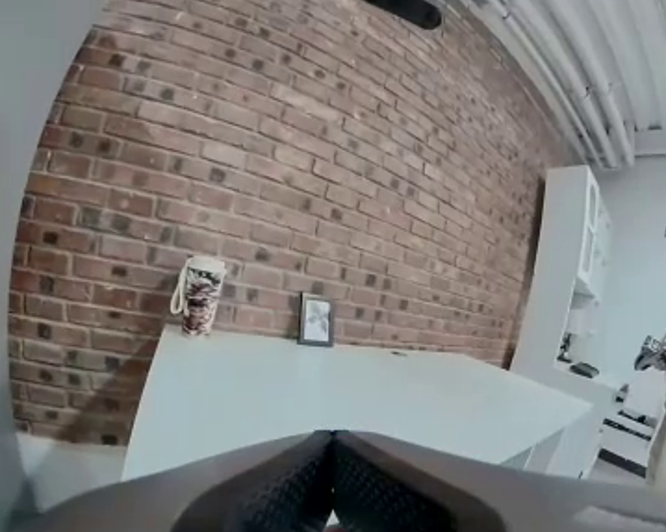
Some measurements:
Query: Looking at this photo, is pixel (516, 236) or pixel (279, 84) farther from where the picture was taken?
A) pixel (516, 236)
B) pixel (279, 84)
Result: A)
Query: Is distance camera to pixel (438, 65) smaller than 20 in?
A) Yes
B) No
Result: B)
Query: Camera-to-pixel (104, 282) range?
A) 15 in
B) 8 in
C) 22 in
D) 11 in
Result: C)
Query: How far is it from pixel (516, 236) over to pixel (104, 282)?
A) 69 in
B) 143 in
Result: A)
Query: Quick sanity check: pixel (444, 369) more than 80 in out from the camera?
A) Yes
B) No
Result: B)
